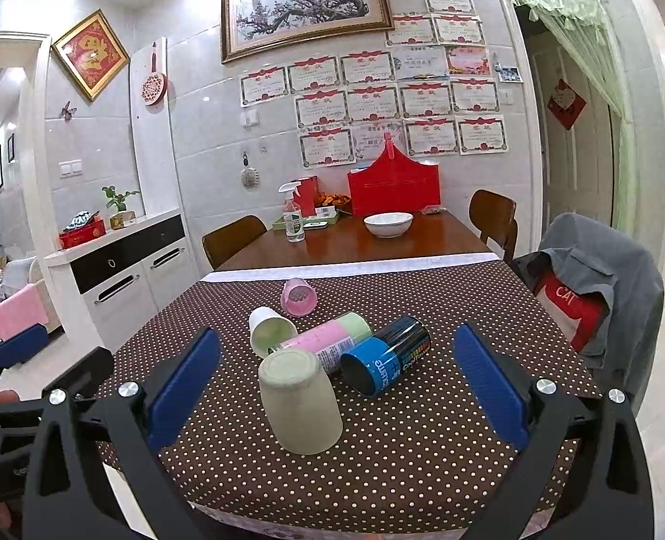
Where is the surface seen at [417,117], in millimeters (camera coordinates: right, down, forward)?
(429, -764, 1286)

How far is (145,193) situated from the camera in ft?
5.43

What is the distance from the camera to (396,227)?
3.030ft

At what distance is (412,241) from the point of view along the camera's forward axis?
2.921ft

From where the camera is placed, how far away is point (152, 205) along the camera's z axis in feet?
5.51

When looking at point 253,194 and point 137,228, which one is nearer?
point 137,228

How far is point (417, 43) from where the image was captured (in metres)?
1.12

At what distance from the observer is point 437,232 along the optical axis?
3.063 ft

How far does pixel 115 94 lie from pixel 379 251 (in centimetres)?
198.6

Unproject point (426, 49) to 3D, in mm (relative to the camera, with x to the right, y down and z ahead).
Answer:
(487, -1119, 1129)

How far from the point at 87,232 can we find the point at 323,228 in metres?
1.14

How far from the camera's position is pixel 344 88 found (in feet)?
4.22

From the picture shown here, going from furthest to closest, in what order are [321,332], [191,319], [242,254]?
[242,254] > [191,319] > [321,332]

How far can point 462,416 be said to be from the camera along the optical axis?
0.928 ft

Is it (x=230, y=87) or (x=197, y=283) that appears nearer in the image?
(x=197, y=283)

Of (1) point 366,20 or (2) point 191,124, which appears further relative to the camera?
(2) point 191,124

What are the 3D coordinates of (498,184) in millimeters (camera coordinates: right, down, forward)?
(892, -440, 1340)

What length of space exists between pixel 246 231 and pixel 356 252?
2.053 feet

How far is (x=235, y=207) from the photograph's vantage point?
1619 millimetres

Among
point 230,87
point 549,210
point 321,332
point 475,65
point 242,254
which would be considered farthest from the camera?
point 549,210

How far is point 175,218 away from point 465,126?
1.75m

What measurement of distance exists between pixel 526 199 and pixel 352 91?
1119mm

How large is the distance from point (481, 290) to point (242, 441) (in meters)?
0.50
